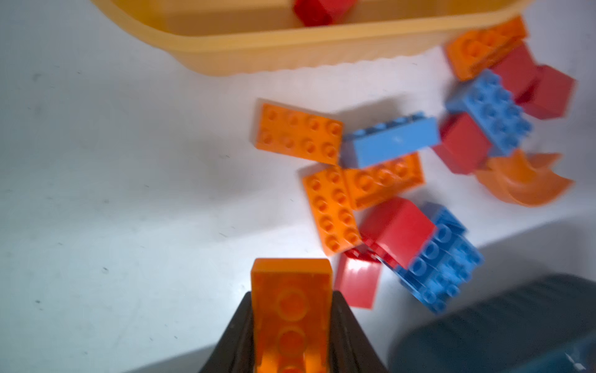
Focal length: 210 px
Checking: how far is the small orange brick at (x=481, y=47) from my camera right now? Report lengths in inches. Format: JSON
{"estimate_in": 6.7}
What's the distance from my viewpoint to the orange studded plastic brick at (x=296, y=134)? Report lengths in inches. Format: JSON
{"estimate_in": 6.2}
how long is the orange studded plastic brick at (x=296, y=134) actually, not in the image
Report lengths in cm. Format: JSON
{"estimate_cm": 6.3}
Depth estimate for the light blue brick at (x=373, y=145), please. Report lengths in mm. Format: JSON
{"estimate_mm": 146}
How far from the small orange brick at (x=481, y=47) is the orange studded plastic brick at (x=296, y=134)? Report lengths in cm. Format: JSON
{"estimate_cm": 16.7}
